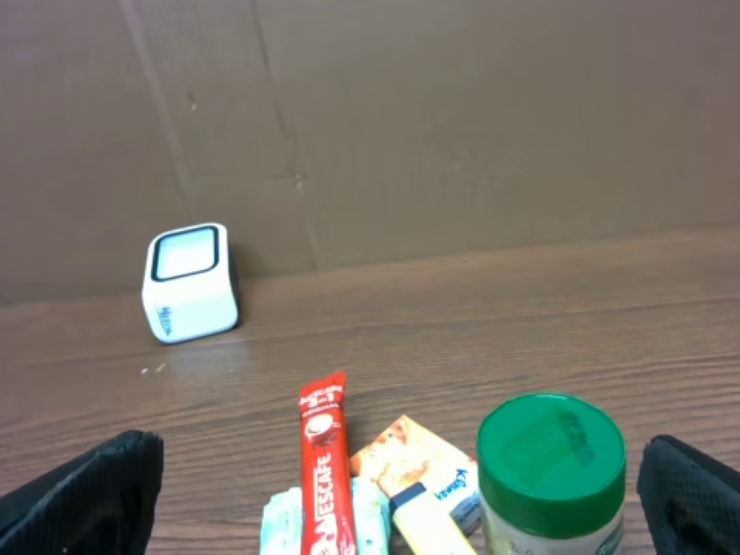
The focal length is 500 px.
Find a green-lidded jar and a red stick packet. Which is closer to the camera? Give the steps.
Green-lidded jar: pixel (549, 441), depth ≈ 22.0 cm
Red stick packet: pixel (326, 486), depth ≈ 26.8 cm
Depths: 22.0 < 26.8
Closer to the camera: green-lidded jar
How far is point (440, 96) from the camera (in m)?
0.548
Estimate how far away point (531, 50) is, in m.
0.521
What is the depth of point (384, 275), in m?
0.602
